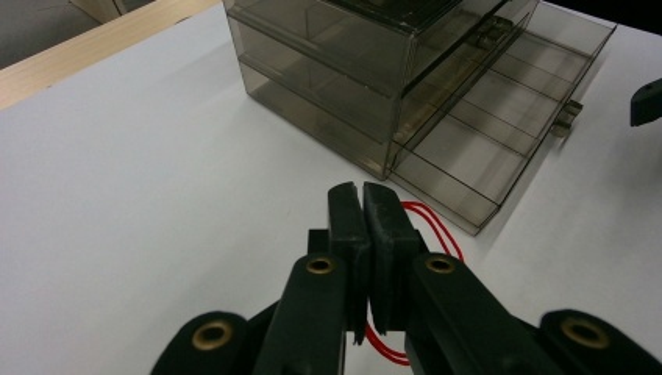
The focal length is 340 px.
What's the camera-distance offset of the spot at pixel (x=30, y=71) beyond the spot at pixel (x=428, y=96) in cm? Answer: Estimated 12.8 cm.
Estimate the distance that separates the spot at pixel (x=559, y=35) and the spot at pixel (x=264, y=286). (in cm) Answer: I get 33.5 cm.
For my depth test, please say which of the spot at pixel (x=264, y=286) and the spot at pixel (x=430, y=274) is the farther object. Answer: It's the spot at pixel (x=264, y=286).
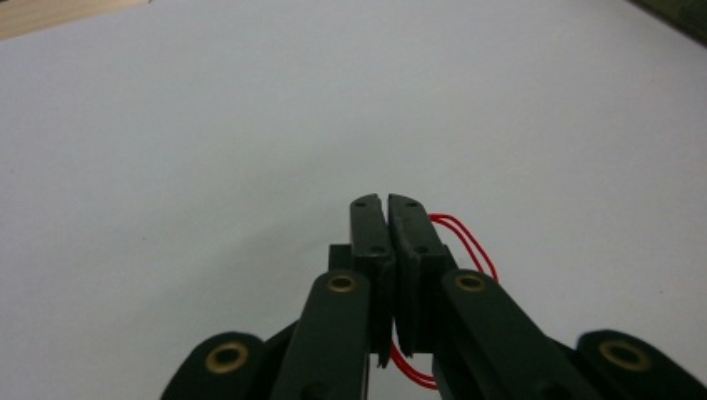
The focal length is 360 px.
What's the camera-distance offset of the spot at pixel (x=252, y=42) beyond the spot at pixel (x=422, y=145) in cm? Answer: Estimated 4.4 cm.
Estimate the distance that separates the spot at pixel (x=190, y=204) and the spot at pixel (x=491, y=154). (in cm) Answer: I get 15.5 cm.
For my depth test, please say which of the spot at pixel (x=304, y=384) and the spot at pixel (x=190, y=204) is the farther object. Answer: It's the spot at pixel (x=190, y=204).
